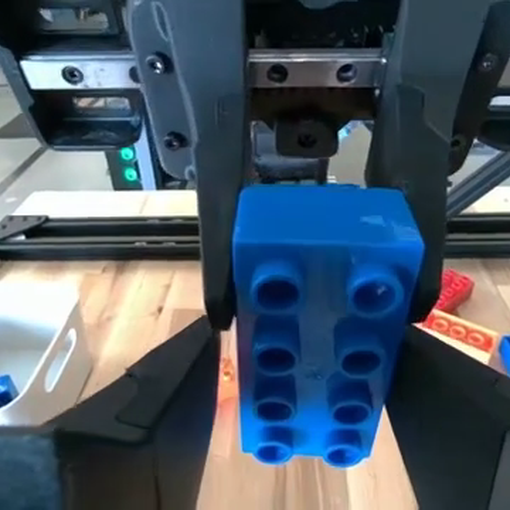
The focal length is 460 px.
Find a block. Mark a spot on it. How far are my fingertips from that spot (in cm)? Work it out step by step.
Where the fingertips would meet: at (303, 339), depth ~ 11.0 cm
Block: at (325, 326), depth ~ 8.6 cm
Ahead = object depth - fingertip depth = 8.6 - 11.0 = -2.4 cm
Right of the fingertips ~ 0.2 cm
Down from the fingertips ~ -0.6 cm
Distance = sqrt(ahead**2 + right**2 + down**2) = sqrt((-2.4)**2 + 0.2**2 + (-0.6)**2) = 2.5 cm
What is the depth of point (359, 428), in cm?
10.0
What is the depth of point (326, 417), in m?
0.10
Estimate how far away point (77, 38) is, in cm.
13.3
